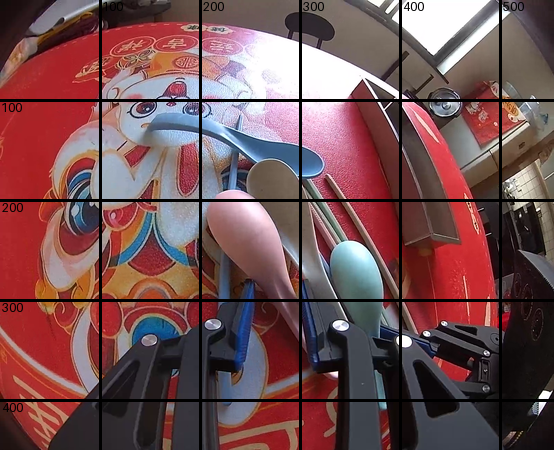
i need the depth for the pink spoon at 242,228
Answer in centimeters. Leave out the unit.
11.8
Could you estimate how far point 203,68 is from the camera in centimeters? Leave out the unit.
19.3
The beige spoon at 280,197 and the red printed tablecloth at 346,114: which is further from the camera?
red printed tablecloth
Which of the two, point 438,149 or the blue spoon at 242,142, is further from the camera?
point 438,149
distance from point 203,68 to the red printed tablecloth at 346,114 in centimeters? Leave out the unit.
19.9
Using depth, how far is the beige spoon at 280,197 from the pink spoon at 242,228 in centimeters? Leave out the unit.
3.8
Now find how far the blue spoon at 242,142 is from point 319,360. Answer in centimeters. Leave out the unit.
15.0
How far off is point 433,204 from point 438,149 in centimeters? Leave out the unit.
31.8
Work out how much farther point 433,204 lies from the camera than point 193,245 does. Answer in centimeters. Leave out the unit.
11.1
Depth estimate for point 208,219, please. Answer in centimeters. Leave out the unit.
12.6
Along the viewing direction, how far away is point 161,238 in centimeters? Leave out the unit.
12.1
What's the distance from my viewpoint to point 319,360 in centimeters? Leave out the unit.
6.5
